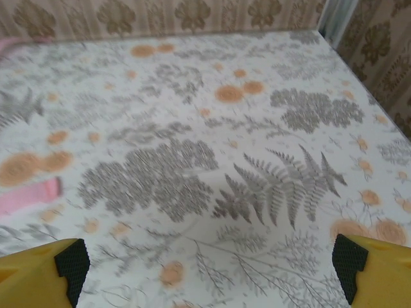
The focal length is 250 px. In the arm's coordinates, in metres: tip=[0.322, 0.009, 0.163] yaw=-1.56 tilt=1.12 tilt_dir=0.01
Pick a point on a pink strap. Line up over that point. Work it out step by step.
Pink strap: pixel (29, 196)
Spot straight below the gripper: (208, 307)
Error right in the image ≈ -0.187 m
Error up in the image ≈ 0.102 m
Image right, in the arm's axes = (cos(yaw), sin(yaw)) = (cos(-1.56), sin(-1.56)) = (0.011, -1.000)
Image up, in the arm's axes = (-sin(yaw), cos(yaw)) = (1.000, 0.011)
Move = error right · image right + error up · image up = -0.187 · (0.011, -1.000) + 0.102 · (1.000, 0.011) = (0.100, 0.188) m
New position = tip + move = (0.322, 0.009) + (0.100, 0.188) = (0.422, 0.197) m
Distance to move = √(0.100² + 0.188²) = 0.213 m
Lined up before the move (within 0.02 m)? 0.213 ≥ 0.02, so no
